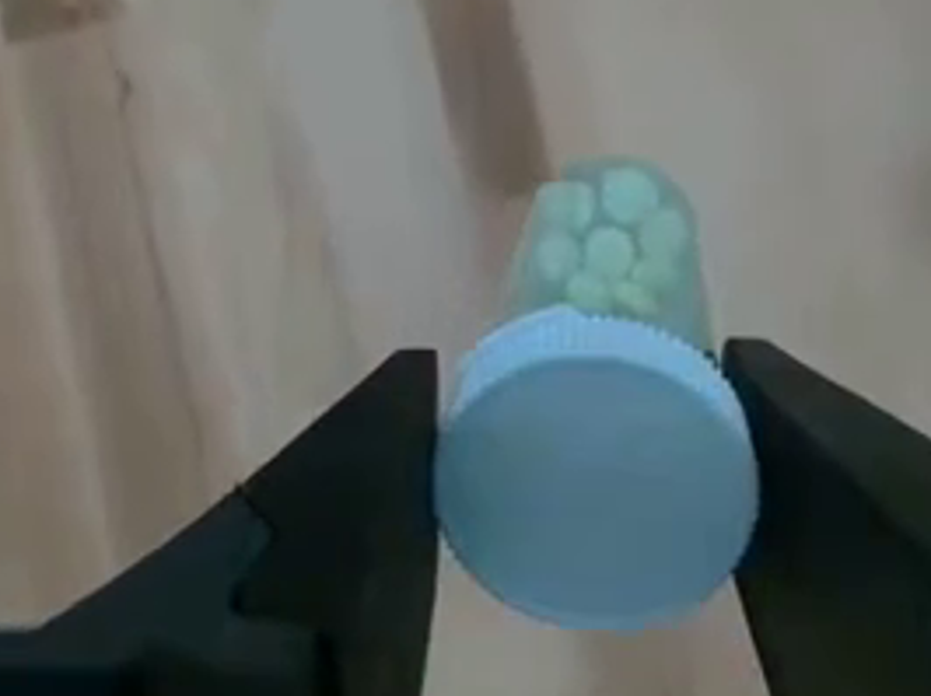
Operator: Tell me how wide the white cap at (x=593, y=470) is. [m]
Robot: Best guess: 0.025 m.
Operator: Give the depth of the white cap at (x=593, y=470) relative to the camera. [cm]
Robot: Depth: 8.8 cm.
